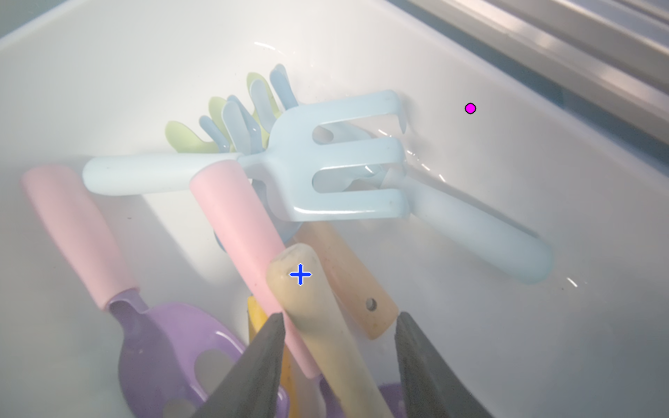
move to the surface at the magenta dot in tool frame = right by 7.4 centimeters, up by 7.2 centimeters, forward by 7.4 centimeters
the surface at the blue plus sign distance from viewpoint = 8.6 centimeters
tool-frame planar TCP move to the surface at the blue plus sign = left by 1.3 centimeters, up by 2.6 centimeters
